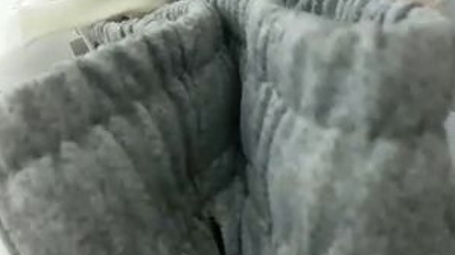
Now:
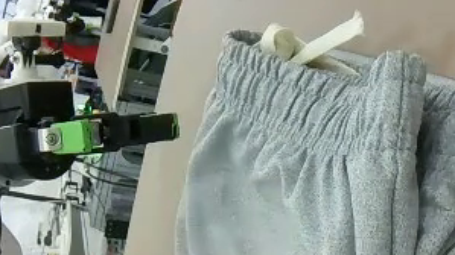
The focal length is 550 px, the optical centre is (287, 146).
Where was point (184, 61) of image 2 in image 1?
out of view
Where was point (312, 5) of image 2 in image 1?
out of view
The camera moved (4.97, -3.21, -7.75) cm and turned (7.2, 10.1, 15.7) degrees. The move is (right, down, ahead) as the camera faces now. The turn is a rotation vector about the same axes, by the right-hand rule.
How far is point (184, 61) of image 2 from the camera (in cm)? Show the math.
Match in image 1: out of view, so can't triangulate
Depth ≈ 70.9 cm
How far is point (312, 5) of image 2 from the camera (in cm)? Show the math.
Match in image 1: out of view, so can't triangulate
Depth ≈ 39.8 cm
